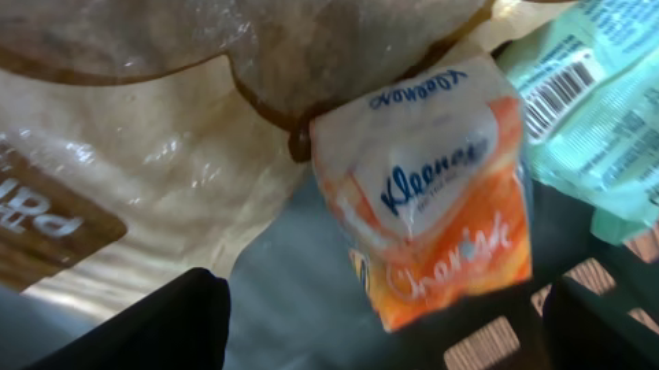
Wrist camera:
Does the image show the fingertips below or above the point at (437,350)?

In the image, the fingertips are above the point at (437,350).

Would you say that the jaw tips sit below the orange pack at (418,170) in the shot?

Yep.

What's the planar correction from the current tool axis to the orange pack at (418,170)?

It's 0.009 metres to the right and 0.021 metres up in the gripper's frame.

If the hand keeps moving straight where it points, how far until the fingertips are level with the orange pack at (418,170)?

I'd say 0.017 metres.

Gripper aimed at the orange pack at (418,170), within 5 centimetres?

Yep.

